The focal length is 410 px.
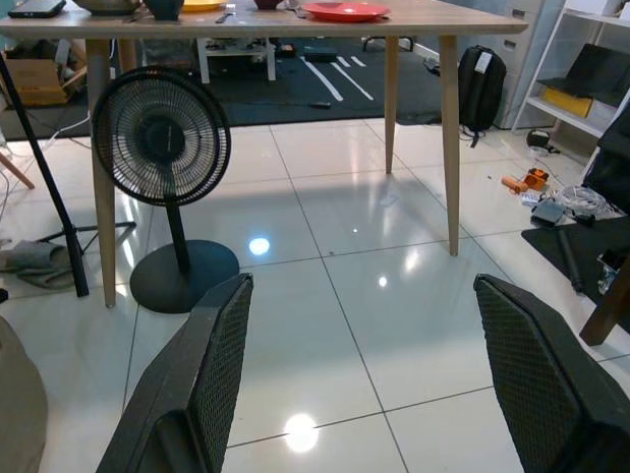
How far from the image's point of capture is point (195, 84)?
94.5cm

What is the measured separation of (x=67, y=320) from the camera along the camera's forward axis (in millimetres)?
1057

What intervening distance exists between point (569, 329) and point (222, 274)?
114.8cm

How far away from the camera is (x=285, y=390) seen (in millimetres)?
915

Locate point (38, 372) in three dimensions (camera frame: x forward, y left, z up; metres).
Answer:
(0.854, 0.571, -0.281)

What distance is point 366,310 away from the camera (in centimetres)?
111.3

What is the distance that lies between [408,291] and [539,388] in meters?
1.128

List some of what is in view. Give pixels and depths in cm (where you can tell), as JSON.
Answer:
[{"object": "wooden table", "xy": [297, 20], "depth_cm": 89.3}, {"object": "black fan", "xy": [161, 138], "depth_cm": 92.9}, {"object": "red plate", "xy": [345, 10]}]

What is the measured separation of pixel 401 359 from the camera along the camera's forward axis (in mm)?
991

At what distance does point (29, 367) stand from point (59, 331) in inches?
9.59

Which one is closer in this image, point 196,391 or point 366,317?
point 196,391

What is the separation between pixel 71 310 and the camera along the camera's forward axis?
3.566ft

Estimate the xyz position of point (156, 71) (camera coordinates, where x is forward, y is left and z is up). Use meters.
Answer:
(0.902, 0.348, 0.361)

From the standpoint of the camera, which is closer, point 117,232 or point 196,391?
point 196,391

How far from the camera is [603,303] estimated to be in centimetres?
99.6

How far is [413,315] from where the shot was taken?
1101 millimetres
